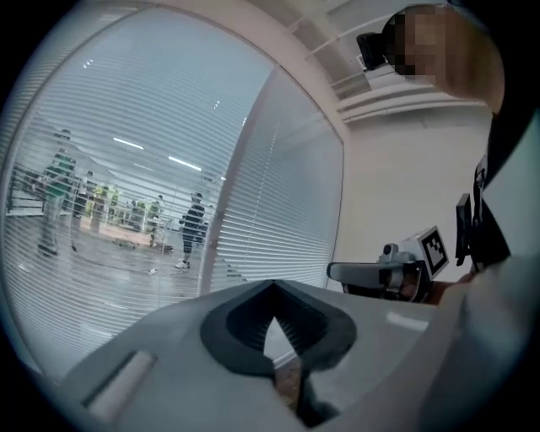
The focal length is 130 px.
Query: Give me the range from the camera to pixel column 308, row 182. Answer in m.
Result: 0.87 meters
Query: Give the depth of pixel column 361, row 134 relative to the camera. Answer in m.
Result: 1.46 meters
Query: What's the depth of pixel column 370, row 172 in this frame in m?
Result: 1.27 meters
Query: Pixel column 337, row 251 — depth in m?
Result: 1.19 meters
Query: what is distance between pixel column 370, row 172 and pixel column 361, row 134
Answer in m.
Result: 0.70 meters
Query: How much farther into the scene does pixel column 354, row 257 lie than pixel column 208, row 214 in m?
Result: 0.68 meters
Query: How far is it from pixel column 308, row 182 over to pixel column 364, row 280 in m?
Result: 0.82 meters
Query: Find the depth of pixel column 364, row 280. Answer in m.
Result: 0.13 meters
